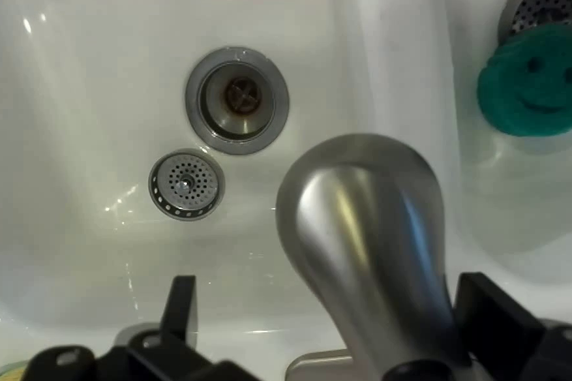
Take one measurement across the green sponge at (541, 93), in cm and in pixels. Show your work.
Physical span ≈ 9.5 cm
Opposite edges: (541, 26), (541, 136)
Apparent span = 136 - 26 = 110 px
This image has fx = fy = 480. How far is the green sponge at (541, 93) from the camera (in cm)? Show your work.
Depth = focal length · physical span / apparent span = 480 · 9.5 / 110 = 41.5 cm
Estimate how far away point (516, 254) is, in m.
0.390
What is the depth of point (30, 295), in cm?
46.7
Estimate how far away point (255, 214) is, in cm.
56.6
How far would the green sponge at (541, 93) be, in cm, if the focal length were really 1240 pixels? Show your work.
Depth = focal length · physical span / apparent span = 1240 · 9.5 / 110 = 107.1 cm
